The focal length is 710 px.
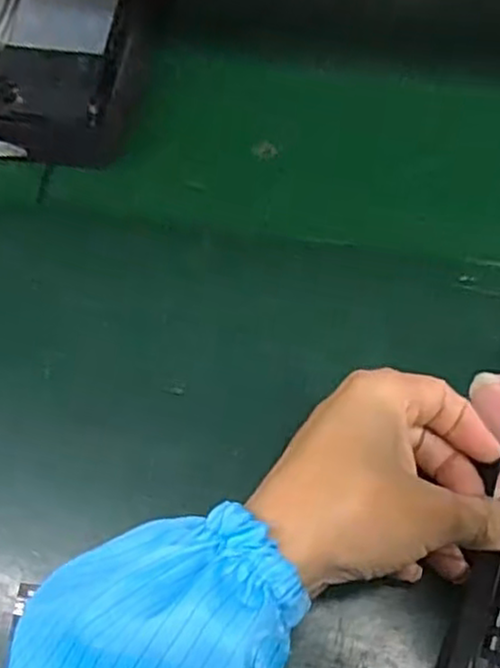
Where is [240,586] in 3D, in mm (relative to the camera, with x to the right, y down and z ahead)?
(-3, 76, 203)

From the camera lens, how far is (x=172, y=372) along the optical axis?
33.1 centimetres

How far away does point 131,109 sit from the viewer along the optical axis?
0.394m

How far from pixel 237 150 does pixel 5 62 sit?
0.387ft

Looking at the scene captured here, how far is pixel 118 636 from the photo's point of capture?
194 millimetres

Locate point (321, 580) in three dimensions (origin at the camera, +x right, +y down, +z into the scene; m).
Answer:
(0.024, 0.083, 0.226)

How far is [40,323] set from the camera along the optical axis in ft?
1.145

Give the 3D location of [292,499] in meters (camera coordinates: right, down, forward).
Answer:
(0.014, 0.055, 0.226)

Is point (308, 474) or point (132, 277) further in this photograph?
point (132, 277)

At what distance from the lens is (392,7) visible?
980mm

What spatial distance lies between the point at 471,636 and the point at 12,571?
194 mm

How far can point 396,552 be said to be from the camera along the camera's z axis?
0.753 feet

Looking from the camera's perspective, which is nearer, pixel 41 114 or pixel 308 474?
pixel 308 474

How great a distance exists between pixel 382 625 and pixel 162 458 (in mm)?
120

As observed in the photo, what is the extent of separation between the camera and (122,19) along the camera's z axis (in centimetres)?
41.0

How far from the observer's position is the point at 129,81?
396 mm

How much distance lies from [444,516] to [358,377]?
0.063 m

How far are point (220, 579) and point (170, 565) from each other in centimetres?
1.9

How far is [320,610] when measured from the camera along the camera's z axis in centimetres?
28.1
